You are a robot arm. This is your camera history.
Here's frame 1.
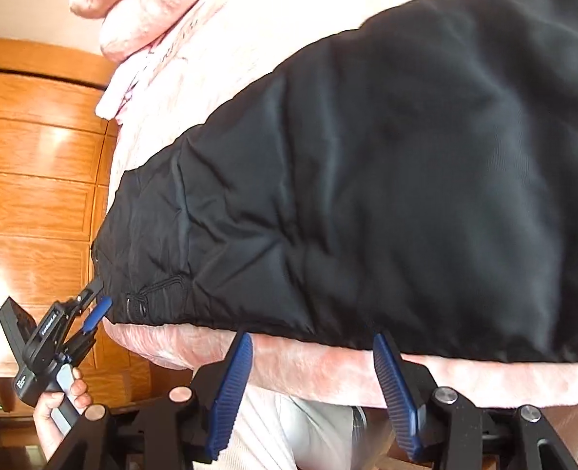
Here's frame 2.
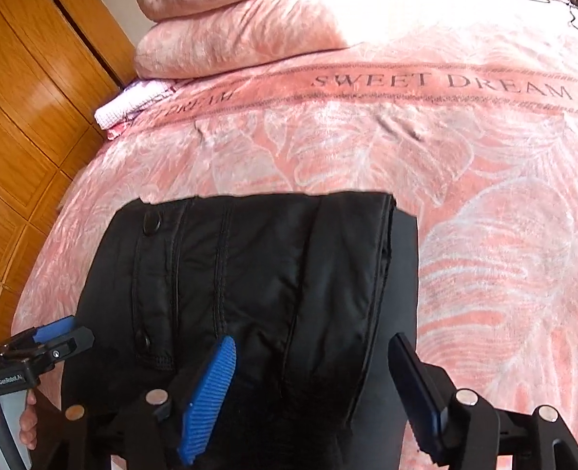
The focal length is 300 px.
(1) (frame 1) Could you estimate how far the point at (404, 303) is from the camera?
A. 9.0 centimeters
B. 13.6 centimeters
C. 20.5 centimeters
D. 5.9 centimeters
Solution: B.
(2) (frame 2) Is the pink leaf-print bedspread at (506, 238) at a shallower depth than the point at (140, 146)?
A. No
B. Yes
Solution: B.
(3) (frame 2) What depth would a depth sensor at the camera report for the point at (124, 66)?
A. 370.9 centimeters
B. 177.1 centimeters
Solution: B.
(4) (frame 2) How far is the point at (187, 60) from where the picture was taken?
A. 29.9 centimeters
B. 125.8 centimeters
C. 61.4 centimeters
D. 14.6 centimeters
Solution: C.
